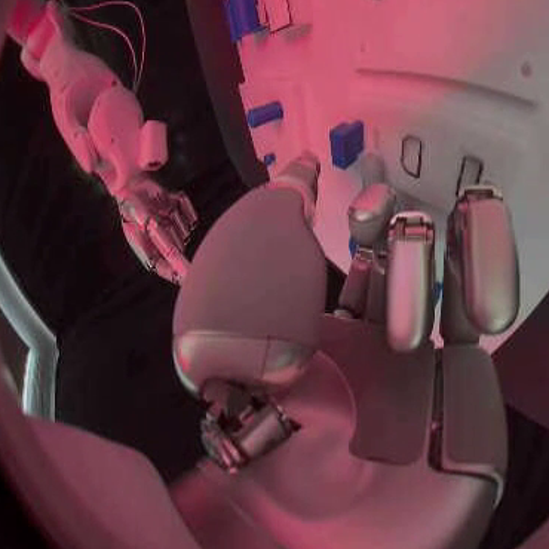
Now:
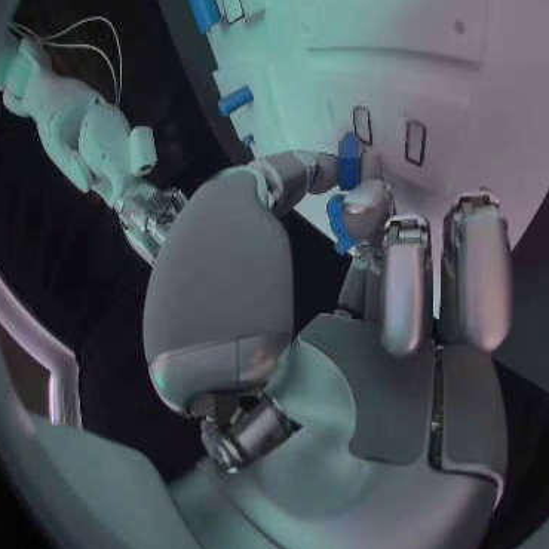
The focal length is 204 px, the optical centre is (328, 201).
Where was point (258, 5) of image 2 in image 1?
[306, 18]
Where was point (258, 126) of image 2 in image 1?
[283, 146]
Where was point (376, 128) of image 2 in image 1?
[426, 160]
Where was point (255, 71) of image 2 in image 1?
[290, 88]
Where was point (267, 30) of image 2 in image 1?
[312, 45]
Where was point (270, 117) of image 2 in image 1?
[300, 138]
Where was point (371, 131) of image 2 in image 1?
[421, 163]
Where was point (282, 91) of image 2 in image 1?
[319, 111]
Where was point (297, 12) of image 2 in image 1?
[353, 30]
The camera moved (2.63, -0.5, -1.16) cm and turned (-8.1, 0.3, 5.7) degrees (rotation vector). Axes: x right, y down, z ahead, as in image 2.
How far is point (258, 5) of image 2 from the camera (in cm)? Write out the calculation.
Same point in image 1: (306, 18)
Lens distortion: too large to triangulate
Estimated depth ≈ 12.8 cm
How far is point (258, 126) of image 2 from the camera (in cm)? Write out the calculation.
Same point in image 1: (283, 146)
Lens distortion: too large to triangulate
Estimated depth ≈ 24.5 cm
